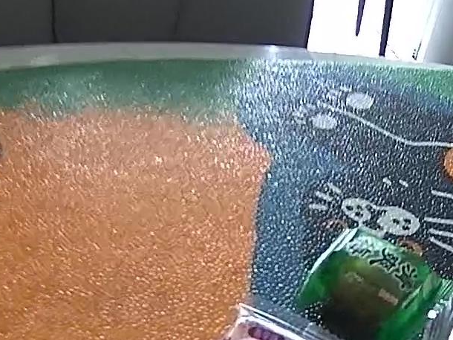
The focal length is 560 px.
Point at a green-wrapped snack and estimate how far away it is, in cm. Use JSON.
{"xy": [372, 281], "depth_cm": 18.8}
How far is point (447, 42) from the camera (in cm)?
166.7
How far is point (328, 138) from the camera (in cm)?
29.5
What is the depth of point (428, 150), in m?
0.301
